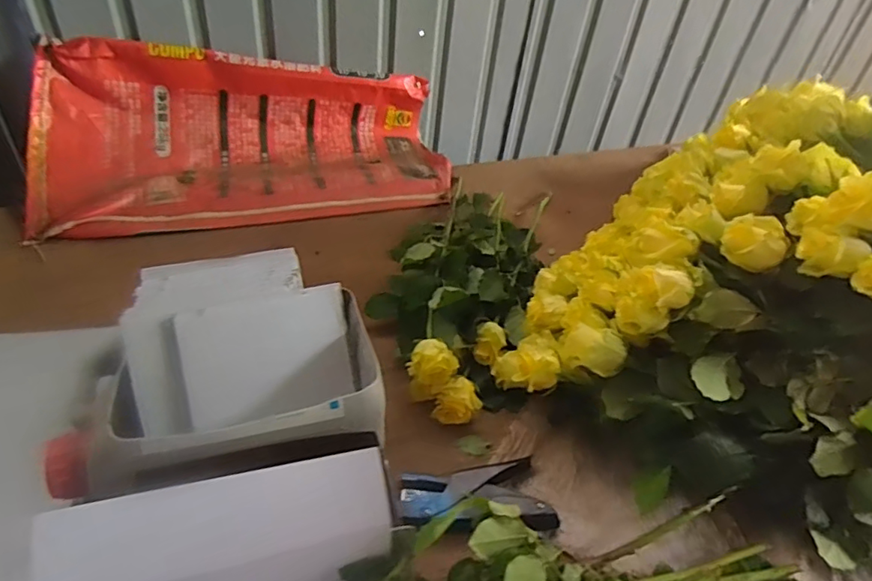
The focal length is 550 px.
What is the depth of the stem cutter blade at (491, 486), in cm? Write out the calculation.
Edge pixels: (397, 504), (556, 511)
Actual size ≈ 15.6 cm
Size in the image = √((556 − 397)² + (511 − 504)²) = 159 px
Depth = focal length × actual size / size in the image = 550 × 15.6 / 159 = 54.0 cm
